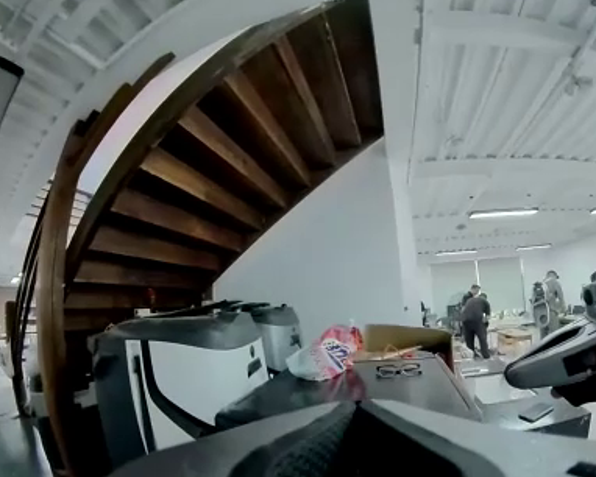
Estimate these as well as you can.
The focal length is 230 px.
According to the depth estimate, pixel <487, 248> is 3.31 m from the camera.
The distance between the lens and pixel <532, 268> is 3.11 m.
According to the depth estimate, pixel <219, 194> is 1.64 m from the camera.
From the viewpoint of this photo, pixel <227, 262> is 2.21 m away.
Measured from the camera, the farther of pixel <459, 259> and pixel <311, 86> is pixel <459, 259>.
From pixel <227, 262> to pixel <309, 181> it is 1.04 m.
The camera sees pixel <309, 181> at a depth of 2.07 m.
